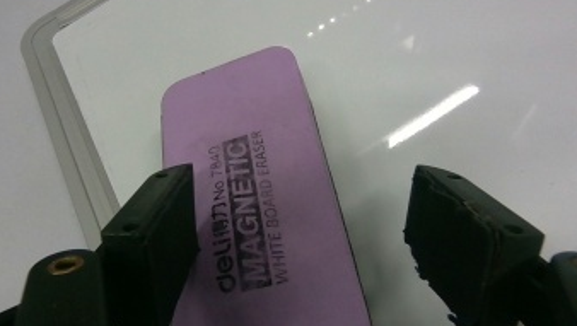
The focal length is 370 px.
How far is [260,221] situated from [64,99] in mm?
152

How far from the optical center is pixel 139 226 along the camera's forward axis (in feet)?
0.200

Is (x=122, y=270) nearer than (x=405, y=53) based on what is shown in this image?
Yes

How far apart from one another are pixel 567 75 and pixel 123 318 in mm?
164

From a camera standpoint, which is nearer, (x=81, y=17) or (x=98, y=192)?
(x=98, y=192)

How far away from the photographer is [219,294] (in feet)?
0.254

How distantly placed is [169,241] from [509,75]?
0.139 m

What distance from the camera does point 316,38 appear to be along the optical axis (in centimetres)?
17.1

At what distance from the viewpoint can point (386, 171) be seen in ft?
0.450

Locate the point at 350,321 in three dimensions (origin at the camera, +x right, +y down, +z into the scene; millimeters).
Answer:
(12, 31, 71)

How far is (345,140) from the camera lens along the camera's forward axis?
0.145 meters

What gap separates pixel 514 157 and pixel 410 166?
0.113ft

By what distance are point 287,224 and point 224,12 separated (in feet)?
0.470

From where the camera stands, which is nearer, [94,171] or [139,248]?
[139,248]

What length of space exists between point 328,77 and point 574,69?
3.52 inches

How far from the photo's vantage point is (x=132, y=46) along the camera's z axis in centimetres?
19.1

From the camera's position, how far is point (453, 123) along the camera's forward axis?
141 millimetres

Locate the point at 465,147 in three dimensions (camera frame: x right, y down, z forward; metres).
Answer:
(0.063, -0.005, 0.136)

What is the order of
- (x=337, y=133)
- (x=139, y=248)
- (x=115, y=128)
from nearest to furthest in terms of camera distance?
(x=139, y=248)
(x=337, y=133)
(x=115, y=128)

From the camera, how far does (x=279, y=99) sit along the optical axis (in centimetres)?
9.3

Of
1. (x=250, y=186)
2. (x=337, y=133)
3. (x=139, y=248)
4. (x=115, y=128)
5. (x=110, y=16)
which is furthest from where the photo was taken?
(x=110, y=16)

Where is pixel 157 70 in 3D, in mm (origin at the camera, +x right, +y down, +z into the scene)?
(-64, -45, 180)

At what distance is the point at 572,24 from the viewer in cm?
15.1
